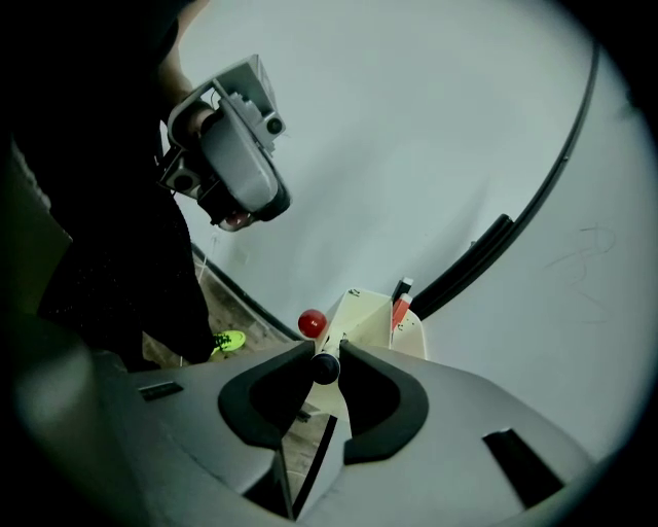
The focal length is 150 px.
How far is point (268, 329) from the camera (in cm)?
99.2
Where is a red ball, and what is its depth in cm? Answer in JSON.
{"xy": [312, 323], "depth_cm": 14.9}
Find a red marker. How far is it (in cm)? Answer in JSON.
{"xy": [400, 308], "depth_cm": 15.3}
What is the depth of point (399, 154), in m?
0.440
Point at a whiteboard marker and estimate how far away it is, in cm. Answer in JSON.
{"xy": [325, 370], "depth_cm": 9.1}
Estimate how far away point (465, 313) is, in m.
0.120
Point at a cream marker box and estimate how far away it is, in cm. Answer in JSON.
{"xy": [363, 317], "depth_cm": 19.8}
